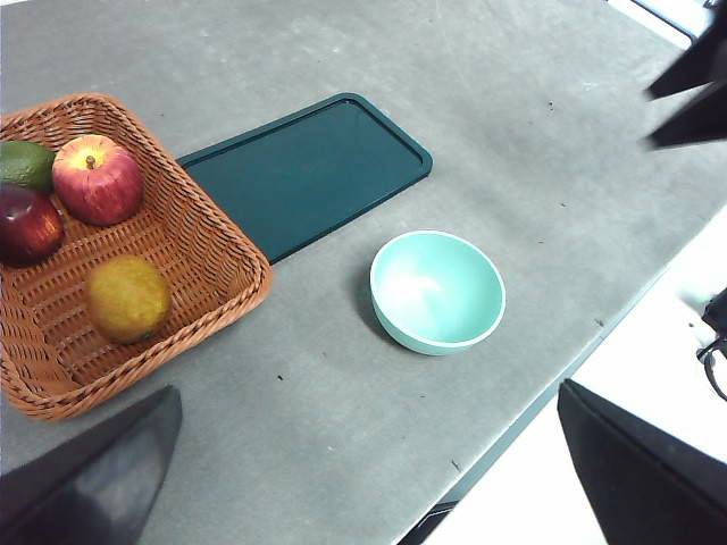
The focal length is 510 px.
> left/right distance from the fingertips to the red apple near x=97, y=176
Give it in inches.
Left: 9.0 in
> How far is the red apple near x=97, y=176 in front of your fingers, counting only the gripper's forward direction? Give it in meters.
0.323 m
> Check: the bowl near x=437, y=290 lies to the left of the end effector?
No
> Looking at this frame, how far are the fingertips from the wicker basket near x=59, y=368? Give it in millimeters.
361 mm
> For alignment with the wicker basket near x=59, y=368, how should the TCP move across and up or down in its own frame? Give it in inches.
Left: 9.3 in / down: 5.3 in
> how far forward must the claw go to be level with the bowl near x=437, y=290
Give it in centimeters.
37.0 cm
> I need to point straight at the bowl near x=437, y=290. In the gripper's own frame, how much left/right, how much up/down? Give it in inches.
Right: 2.5 in / down: 4.9 in
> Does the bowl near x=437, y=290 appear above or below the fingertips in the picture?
Above
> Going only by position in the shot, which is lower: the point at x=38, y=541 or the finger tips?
The point at x=38, y=541
